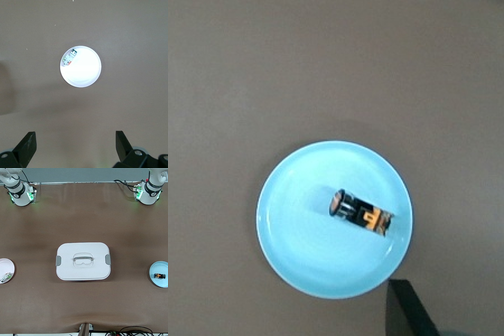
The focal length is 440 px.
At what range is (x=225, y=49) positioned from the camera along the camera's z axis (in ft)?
1.725

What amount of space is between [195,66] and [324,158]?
7.78 inches

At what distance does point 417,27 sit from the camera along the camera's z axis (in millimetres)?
554

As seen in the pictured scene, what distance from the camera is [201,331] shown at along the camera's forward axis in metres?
0.520

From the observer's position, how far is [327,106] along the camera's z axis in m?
0.540

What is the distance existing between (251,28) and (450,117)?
274 millimetres

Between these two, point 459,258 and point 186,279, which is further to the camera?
point 459,258

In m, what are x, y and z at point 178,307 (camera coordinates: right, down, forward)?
(-0.190, 0.169, 0.517)

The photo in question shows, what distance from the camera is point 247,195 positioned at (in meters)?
0.528

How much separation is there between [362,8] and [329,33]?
2.07 inches

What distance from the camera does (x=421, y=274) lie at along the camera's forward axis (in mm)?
552

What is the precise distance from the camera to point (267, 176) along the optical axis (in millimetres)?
531

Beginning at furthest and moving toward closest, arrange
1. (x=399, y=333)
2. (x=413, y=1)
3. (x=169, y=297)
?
(x=413, y=1)
(x=169, y=297)
(x=399, y=333)

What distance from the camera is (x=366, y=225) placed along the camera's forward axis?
20.13 inches

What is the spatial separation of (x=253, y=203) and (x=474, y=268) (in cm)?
28.1

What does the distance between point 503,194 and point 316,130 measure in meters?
0.244

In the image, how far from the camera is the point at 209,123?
52.3cm

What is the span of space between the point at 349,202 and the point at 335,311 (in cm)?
13.9

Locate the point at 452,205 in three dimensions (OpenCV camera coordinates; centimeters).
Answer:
(14.0, 4.5, 55.7)

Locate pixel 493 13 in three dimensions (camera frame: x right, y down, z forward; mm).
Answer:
(199, -197, 565)

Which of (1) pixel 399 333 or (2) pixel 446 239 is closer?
(1) pixel 399 333

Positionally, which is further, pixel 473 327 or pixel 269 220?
pixel 473 327

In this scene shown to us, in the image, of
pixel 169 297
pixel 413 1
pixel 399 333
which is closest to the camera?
pixel 399 333
